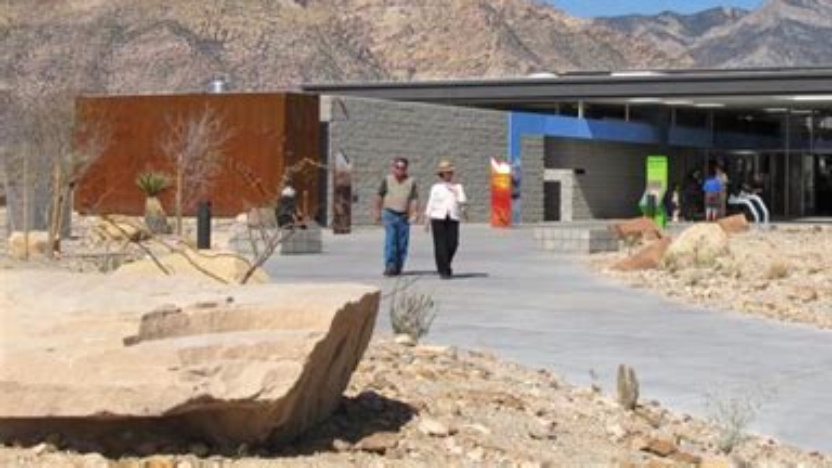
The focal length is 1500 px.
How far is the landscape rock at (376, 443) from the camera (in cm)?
709.0
